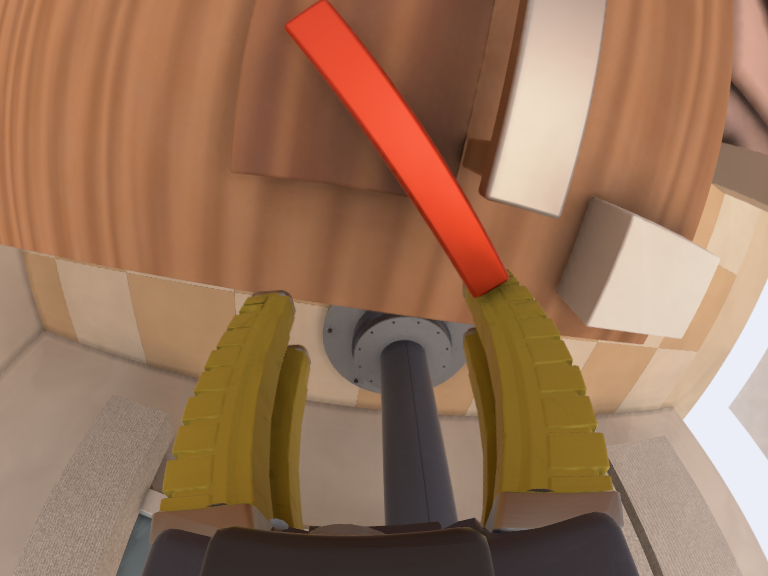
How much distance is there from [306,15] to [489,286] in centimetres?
10.9

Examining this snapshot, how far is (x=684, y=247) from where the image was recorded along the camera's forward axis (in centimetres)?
16.5

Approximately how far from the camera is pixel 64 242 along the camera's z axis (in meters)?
0.199

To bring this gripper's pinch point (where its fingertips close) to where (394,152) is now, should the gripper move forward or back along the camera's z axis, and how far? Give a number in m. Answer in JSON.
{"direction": "back", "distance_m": 0.052}

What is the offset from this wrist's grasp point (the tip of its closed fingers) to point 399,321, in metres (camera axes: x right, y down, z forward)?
(0.047, 0.081, 0.826)

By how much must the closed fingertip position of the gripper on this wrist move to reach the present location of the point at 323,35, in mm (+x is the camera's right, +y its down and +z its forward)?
(-17, -91, -70)

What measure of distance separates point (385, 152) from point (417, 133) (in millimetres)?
11

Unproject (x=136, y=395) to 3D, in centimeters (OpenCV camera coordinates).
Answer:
(-102.8, 44.7, 105.3)

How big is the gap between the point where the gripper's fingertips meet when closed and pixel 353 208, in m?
0.090

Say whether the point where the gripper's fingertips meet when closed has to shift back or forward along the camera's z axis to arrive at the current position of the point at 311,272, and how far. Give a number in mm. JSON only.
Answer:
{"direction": "forward", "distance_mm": 77}

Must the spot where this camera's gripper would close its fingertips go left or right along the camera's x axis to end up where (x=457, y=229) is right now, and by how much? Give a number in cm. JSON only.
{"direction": "right", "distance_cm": 2.5}

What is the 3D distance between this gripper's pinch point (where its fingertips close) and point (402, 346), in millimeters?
846

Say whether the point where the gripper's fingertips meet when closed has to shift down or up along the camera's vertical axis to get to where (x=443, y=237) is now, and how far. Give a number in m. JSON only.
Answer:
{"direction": "up", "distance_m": 0.034}

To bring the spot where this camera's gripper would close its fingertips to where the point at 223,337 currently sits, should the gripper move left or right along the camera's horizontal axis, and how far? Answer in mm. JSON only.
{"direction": "left", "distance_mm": 57}

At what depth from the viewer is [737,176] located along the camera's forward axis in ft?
0.950

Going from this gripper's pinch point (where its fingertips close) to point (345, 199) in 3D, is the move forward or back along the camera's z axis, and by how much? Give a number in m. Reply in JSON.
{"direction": "forward", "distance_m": 0.055}

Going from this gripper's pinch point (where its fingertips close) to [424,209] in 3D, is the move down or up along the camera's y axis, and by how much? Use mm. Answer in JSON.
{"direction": "up", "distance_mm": 42}

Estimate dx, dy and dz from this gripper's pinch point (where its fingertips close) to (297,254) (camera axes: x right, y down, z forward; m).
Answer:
(-0.057, -0.040, 0.071)

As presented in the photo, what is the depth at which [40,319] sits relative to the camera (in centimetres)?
109.2

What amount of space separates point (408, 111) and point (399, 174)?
2.0cm
